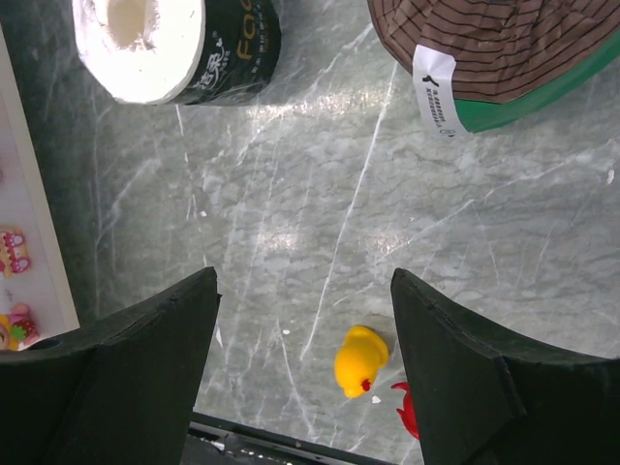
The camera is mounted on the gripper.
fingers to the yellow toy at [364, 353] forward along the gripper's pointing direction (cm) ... 4
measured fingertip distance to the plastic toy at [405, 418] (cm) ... 21
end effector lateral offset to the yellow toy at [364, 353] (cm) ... 4 right
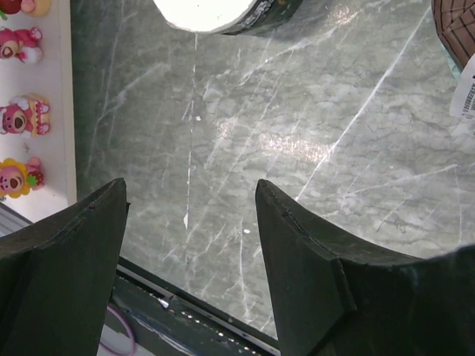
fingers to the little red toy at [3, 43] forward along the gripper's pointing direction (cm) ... 25
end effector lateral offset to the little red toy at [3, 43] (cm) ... 22 left
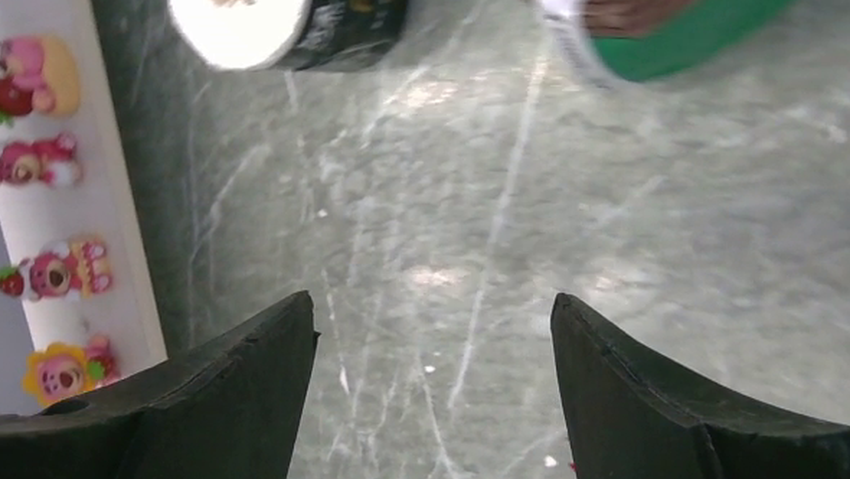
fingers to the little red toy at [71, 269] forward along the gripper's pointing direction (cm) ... 19
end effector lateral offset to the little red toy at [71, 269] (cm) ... 30 left
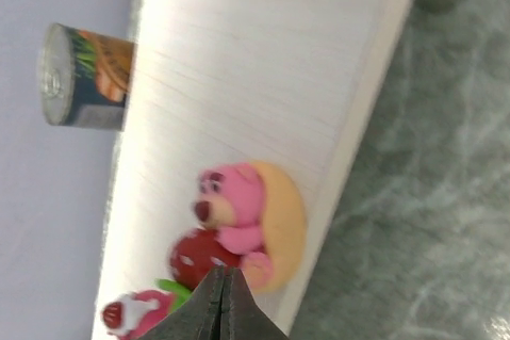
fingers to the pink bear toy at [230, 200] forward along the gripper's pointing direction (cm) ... 4
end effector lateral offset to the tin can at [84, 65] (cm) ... 11 left
